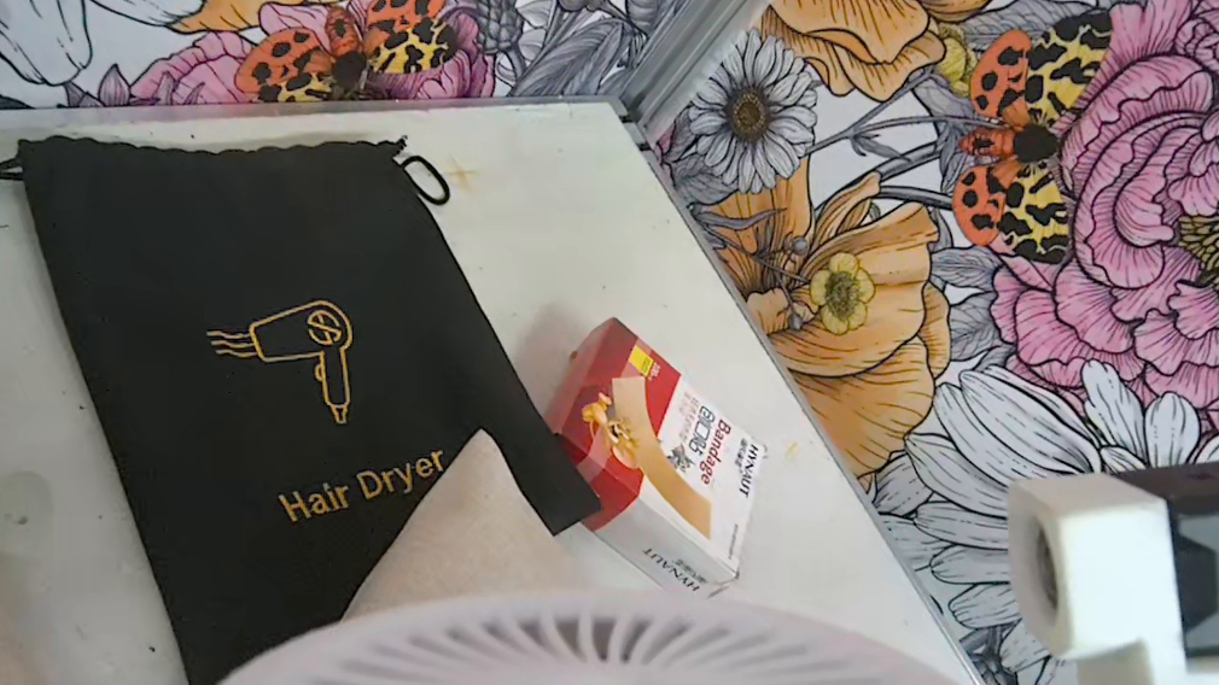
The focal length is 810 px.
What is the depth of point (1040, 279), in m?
0.611
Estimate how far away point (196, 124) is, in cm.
44.6
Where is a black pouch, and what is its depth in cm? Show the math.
Location: (297, 366)
Endpoints: (102, 424), (454, 260)
Span in pixels = √((454 − 102)² + (424 − 260)²) = 388 px
Real span ≈ 19.8 cm
Distance = focal length × real span / span in pixels = 810 × 19.8 / 388 = 41.3 cm
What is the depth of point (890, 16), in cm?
62.7
